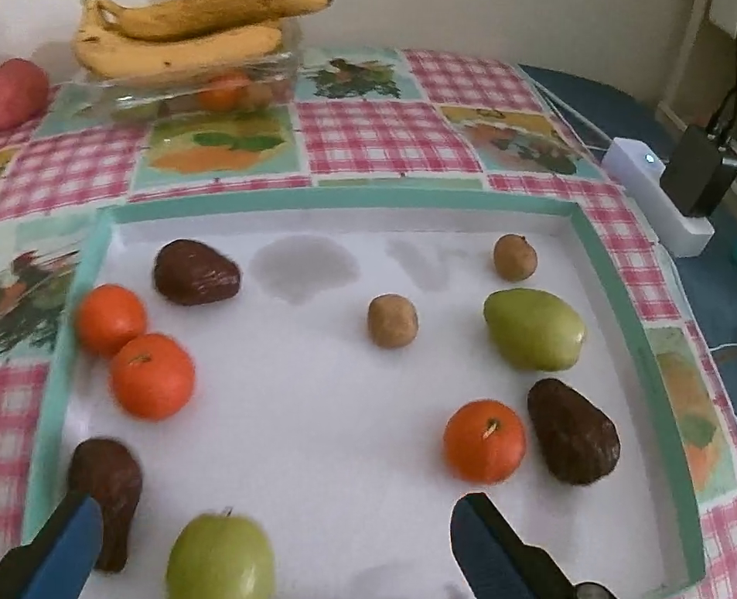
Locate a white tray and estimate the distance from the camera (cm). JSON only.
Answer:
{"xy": [623, 316], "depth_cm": 24.1}

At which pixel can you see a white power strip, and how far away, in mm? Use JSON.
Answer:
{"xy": [655, 184], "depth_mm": 330}

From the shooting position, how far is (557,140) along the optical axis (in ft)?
1.28

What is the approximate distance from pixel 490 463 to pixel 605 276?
0.478ft

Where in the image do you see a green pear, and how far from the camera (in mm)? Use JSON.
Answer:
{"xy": [534, 328], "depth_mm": 211}

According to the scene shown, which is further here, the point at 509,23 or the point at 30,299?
the point at 509,23

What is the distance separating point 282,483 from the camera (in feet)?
0.60

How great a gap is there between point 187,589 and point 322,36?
49.9 centimetres

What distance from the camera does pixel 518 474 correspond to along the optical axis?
19.9 centimetres

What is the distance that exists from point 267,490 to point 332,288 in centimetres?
11.1

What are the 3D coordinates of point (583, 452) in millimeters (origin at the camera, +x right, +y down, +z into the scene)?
(93, 59, 179)

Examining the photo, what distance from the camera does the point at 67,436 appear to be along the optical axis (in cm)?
17.2

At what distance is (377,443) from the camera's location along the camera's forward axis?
0.20 m

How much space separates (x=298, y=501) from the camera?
18.0cm

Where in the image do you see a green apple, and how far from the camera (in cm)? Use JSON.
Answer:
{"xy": [219, 576], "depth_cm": 12.9}

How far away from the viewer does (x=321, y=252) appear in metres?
0.27

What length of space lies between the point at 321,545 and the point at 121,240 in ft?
0.67

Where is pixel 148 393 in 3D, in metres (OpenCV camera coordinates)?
(-0.088, 0.037, 0.173)

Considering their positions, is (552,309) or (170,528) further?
(552,309)

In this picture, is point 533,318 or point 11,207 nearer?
point 533,318

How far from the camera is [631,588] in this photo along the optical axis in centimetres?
16.9
